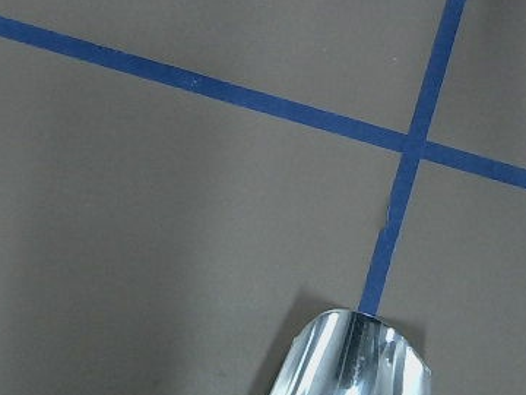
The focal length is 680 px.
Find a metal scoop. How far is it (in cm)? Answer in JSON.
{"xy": [351, 392], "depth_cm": 32.9}
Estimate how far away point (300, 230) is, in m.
0.348
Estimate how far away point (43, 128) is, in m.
0.342
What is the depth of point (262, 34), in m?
0.350
